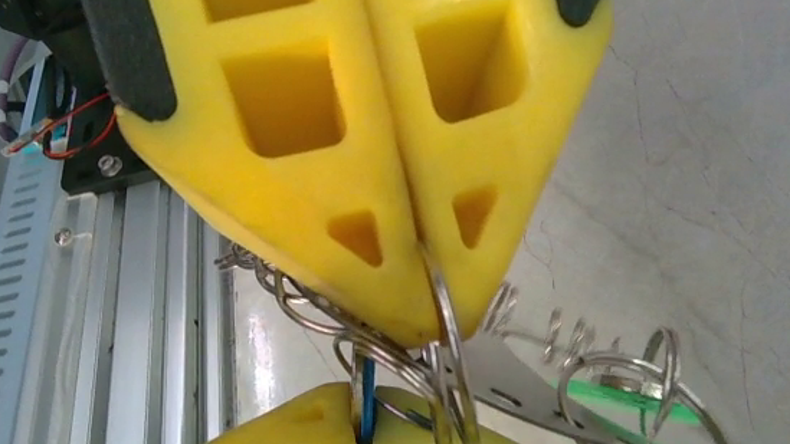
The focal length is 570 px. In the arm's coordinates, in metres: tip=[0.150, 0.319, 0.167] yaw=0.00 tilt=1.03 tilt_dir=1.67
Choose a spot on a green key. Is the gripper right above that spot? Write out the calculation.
Green key: pixel (599, 394)
Where the gripper would land: (363, 420)
Offset right in the picture ~ 0.071 m
Offset up in the picture ~ 0.037 m
Picture right, in the arm's axes = (cos(yaw), sin(yaw)) = (cos(0.00), sin(0.00)) = (1.000, 0.000)
Picture up, in the arm's axes = (-sin(yaw), cos(yaw)) = (0.000, 1.000)
Move = offset right * picture right + offset up * picture up = 0.071 * (1.000, 0.000) + 0.037 * (0.000, 1.000) = (0.071, 0.037) m
Target = tip + move = (0.150, 0.319) + (0.071, 0.037) = (0.221, 0.356) m
Distance to move = sqrt(0.071**2 + 0.037**2) = 0.080 m
Lined up (within 0.02 m)? 0.080 >= 0.02, so no
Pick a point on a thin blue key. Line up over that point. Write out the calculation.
Thin blue key: pixel (364, 414)
Where the gripper would land: (363, 420)
Offset right in the picture ~ 0.003 m
Offset up in the picture ~ -0.003 m
Picture right, in the arm's axes = (cos(yaw), sin(yaw)) = (cos(0.00), sin(0.00)) = (1.000, 0.000)
Picture up, in the arm's axes = (-sin(yaw), cos(yaw)) = (0.000, 1.000)
Move = offset right * picture right + offset up * picture up = 0.003 * (1.000, 0.000) + (-0.003) * (0.000, 1.000) = (0.003, -0.003) m
Target = tip + move = (0.150, 0.319) + (0.003, -0.003) = (0.153, 0.316) m
Distance to move = sqrt(0.003**2 + (-0.003)**2) = 0.004 m
Lined up before moving (within 0.02 m)? 0.004 < 0.02, so yes
